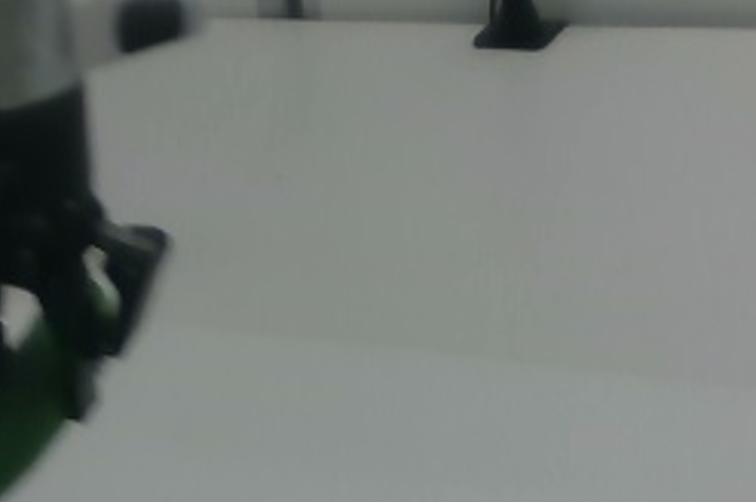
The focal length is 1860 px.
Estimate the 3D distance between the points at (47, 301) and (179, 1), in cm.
14.6
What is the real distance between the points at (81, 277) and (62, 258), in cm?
3.2
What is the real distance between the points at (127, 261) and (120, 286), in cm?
1.4
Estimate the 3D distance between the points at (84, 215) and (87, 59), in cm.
7.6
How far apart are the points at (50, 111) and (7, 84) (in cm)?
3.0
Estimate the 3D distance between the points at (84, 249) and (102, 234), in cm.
1.0
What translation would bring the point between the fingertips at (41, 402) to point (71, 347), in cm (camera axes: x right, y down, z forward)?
1.6, -2.5, -4.6
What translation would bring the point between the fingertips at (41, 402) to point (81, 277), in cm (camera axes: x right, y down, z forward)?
2.0, -5.7, -4.4
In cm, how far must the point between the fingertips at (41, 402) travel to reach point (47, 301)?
7.8
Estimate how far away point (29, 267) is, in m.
0.81
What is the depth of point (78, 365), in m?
0.85
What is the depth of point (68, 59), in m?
0.74
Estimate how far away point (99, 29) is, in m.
0.75
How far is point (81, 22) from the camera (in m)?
0.74
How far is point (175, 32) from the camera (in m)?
0.77
